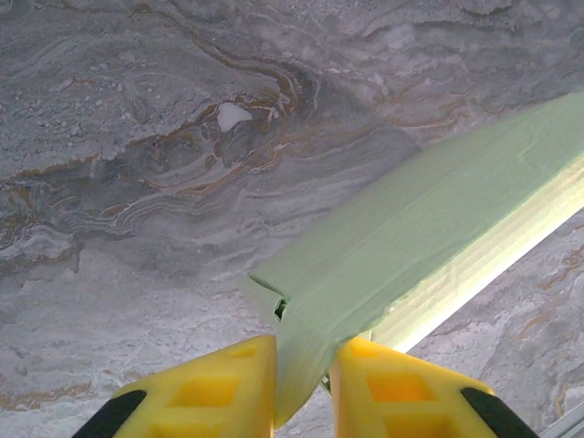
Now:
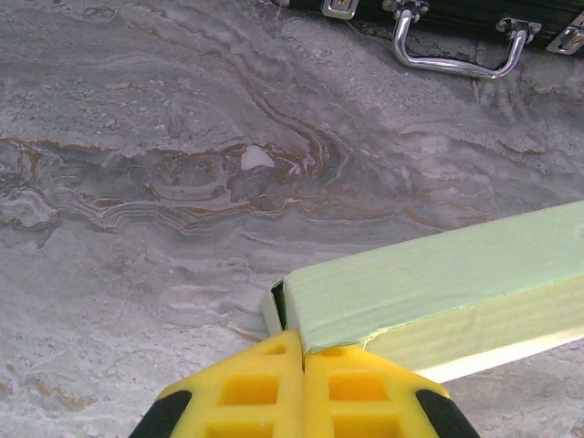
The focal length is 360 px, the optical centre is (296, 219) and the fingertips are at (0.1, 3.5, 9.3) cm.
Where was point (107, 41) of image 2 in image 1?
[22, 35]
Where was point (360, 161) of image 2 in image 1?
[332, 81]
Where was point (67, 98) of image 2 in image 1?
[18, 118]
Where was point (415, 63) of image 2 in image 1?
out of view
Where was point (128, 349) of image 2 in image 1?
[192, 326]
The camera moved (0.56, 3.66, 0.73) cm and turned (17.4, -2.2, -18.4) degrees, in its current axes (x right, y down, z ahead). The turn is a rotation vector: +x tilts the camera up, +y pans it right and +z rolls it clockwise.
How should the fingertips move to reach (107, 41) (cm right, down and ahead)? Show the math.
Same point in image 1: (22, 35)
Lens distortion: small
Corrected for the turn = (22, 35) rotated by (-17.4, 2.2, 18.4) degrees = (120, 97)
Shift in y = 97 - 41 = 56 px
Pixels from centre = 97 - 219 = -122 px
Depth = (focal length * move down - pixels from centre * move ahead) / shift = (360 * 3.66 - (-122) * 0.73) / 56 = (1317.6 - (-89.06)) / 56 = 1406.66 / 56 = 25.1 cm
Right of the camera ≈ -13.4 cm
Down from the camera ≈ -12.6 cm
From the fingertips = (right, down, depth) - fingertips = (-13.4, -12.6, 25.1) - (0.1, 3.5, 9.3) = (-13.5, -16.1, 15.8) cm
Would closing now pinch that exact spot? no
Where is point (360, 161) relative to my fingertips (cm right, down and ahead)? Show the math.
Same point in image 1: (332, 81)
Lens distortion: small
Corrected for the turn = (332, 81) rotated by (-17.4, 2.2, 18.4) degrees = (366, 214)
Shift in y = 214 - 161 = 53 px
Pixels from centre = 214 - 219 = -5 px
Depth = (focal length * move down - pixels from centre * move ahead) / shift = (360 * 3.66 - (-5) * 0.73) / 53 = (1317.6 - (-3.65)) / 53 = 1321.25 / 53 = 24.9 cm
Right of the camera = (x - centre x) * depth / focal length = (360 - 296) * 24.9 / 360 = 4.4 cm
Down from the camera = (y - centre y) * depth / focal length = (161 - 219) * 24.9 / 360 = -4.0 cm
From the fingertips = (right, down, depth) - fingertips = (4.4, -4.0, 24.9) - (0.1, 3.5, 9.3) = (4.3, -7.5, 15.6) cm
Would closing now pinch that exact spot? no
